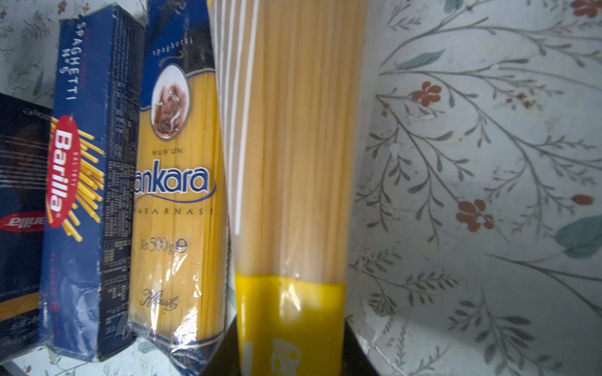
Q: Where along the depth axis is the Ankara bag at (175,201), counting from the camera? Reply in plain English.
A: 15.5 cm.
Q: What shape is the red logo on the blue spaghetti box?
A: The red logo is an oval.
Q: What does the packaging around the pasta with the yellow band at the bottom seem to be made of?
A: Clear plastic film
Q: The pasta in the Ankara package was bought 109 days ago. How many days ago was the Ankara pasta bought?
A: It was bought 109 days ago.
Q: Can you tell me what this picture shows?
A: Several packages of pasta, some in blue boxes and some in clear-fronted bags, lie side by side on a pale surface with a floral and leaf pattern.
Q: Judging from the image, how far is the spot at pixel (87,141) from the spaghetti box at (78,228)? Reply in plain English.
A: roughly 6.3 cm
